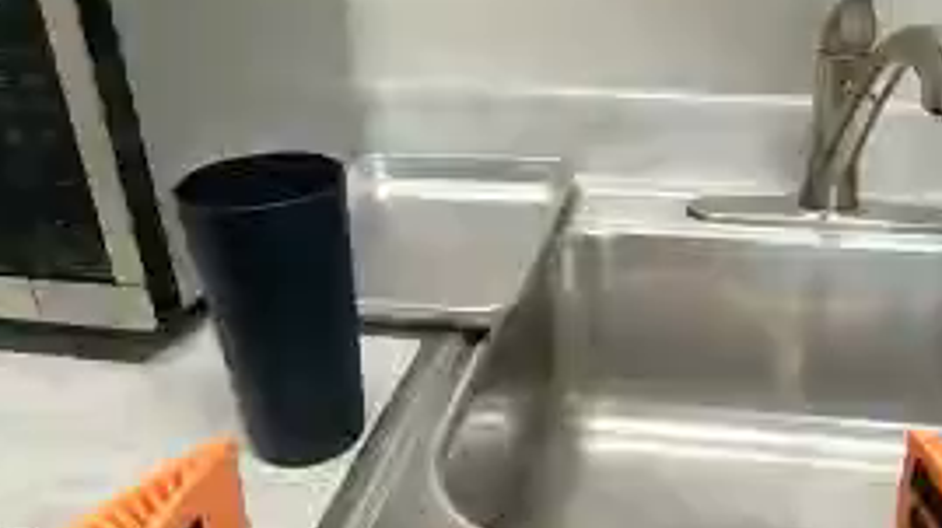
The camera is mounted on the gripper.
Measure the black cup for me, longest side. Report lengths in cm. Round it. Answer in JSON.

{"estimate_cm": 18}

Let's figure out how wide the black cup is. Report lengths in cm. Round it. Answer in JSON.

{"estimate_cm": 7}

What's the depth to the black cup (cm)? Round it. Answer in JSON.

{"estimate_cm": 41}

